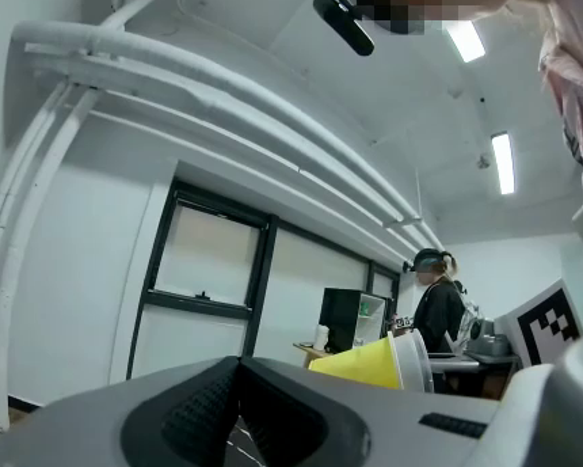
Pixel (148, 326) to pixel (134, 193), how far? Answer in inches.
About 36.1 in, straight-line.
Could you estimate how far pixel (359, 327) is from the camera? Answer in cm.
Maybe 143.3 cm.
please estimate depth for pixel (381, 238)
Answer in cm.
Estimated at 255.5 cm.
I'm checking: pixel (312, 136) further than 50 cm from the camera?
Yes
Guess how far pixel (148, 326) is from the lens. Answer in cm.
The camera is 108.7 cm from pixel (148, 326).
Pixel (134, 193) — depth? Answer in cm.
Close to 95.0 cm.
